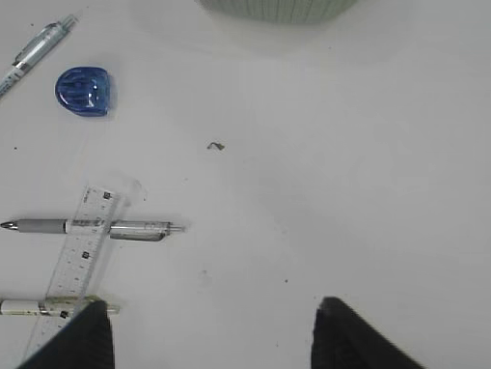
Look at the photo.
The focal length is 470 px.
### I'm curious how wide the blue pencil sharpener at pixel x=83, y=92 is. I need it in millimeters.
42 mm

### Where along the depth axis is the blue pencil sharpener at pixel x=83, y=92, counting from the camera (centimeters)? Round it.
37 cm

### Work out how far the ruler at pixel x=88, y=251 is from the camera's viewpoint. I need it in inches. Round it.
15 in

